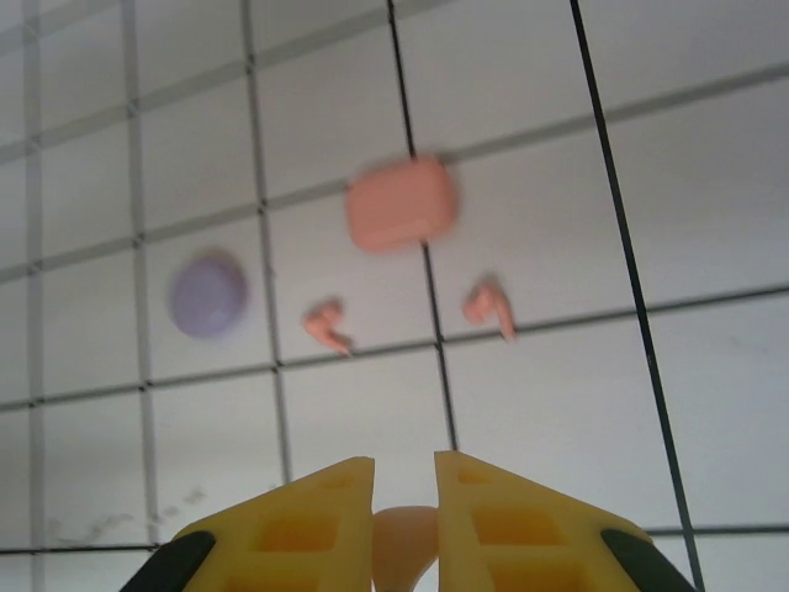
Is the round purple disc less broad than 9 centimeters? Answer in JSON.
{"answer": true}
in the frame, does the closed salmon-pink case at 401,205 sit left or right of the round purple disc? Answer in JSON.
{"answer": "right"}
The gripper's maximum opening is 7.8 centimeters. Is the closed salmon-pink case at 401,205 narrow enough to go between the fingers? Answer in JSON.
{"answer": true}
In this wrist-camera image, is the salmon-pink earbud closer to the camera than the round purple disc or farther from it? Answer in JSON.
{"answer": "closer"}
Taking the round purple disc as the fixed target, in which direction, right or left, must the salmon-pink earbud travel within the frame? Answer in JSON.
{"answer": "left"}
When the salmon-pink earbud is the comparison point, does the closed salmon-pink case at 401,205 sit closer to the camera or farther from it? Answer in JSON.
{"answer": "farther"}
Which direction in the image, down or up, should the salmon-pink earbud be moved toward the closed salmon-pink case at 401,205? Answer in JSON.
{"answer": "up"}
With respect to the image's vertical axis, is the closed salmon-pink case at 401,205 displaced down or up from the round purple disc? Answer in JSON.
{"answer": "up"}
